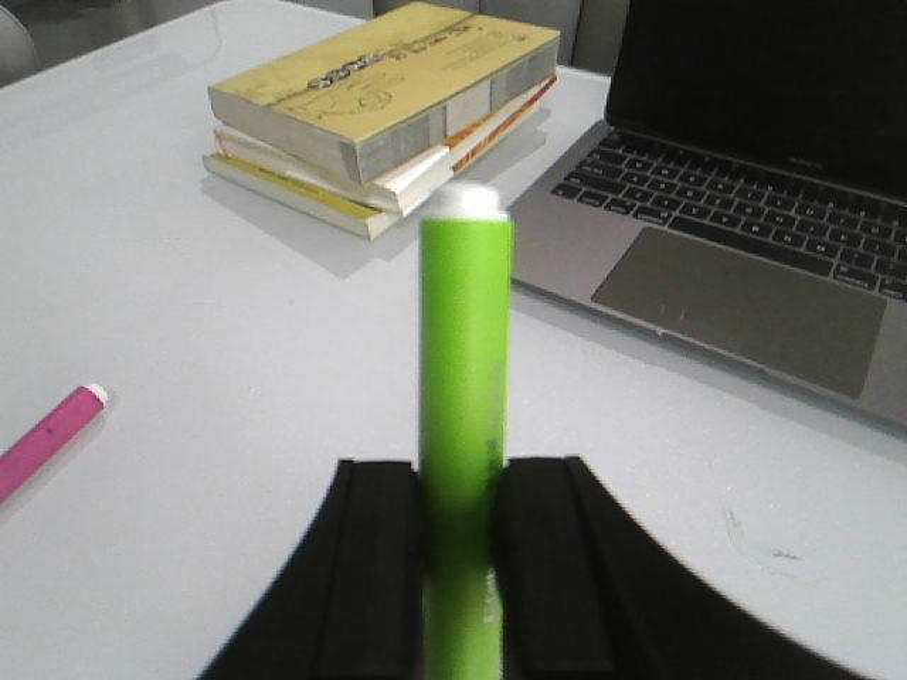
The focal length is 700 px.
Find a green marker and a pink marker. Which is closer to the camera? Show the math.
Green marker: pixel (468, 233), depth ≈ 9.9 cm
Pink marker: pixel (87, 403), depth ≈ 33.0 cm
Comparison: 9.9 < 33.0
Answer: green marker
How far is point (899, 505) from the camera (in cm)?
30.0
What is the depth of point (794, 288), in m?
0.392
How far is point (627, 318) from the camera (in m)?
0.376
